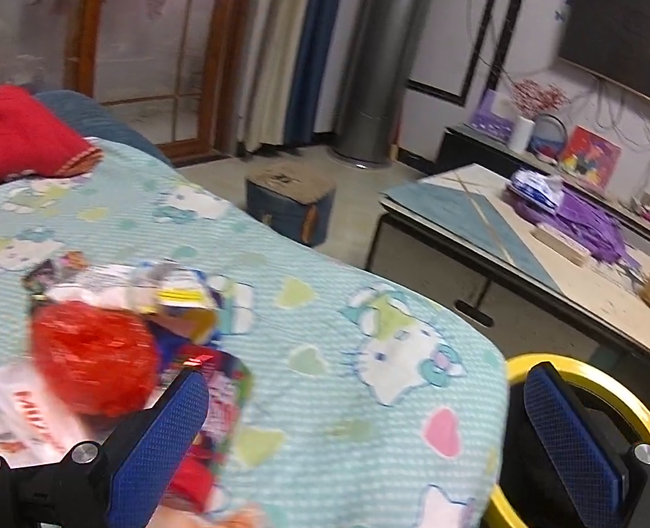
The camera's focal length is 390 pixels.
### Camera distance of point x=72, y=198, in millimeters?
From the lens, point x=72, y=198 is about 381 mm away.

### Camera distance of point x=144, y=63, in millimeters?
From the lens, point x=144, y=63 is about 1595 mm away.

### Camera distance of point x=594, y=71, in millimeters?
From the lens, point x=594, y=71 is about 1501 mm away.

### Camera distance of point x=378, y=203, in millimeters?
From the lens, point x=378, y=203 is about 1935 mm away.

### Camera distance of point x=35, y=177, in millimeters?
From the lens, point x=35, y=177 is about 395 mm away.

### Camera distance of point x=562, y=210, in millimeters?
From the lens, point x=562, y=210 is about 974 mm away.

